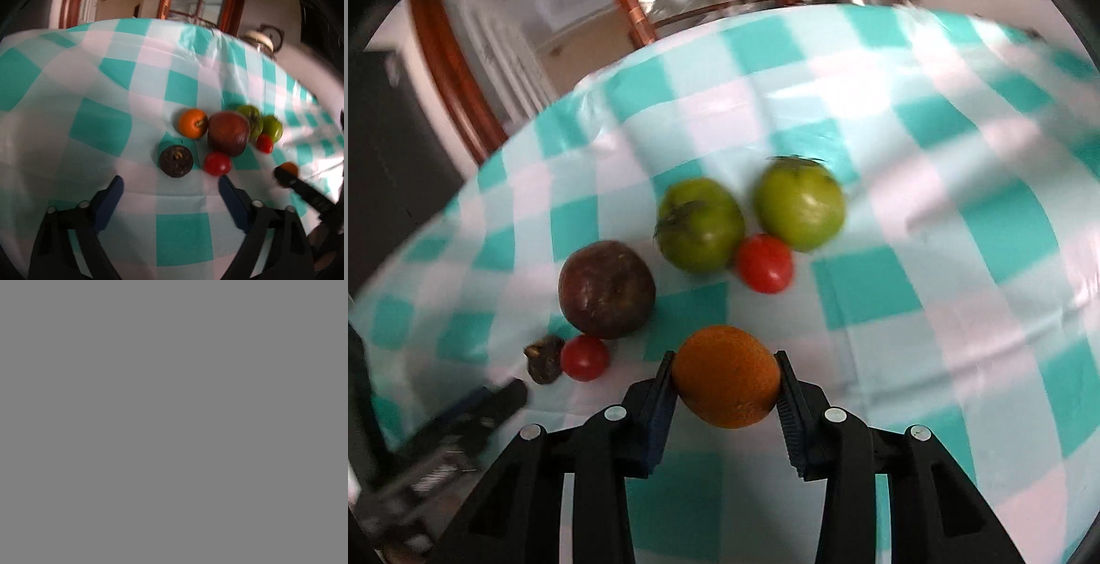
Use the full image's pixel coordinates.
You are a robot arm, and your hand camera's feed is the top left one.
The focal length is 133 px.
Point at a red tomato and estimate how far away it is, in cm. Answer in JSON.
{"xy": [217, 163], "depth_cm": 14.7}
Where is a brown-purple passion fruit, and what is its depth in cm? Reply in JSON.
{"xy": [228, 133], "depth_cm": 14.6}
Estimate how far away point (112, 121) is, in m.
0.12
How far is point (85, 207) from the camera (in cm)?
6.3
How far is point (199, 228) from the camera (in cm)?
11.3
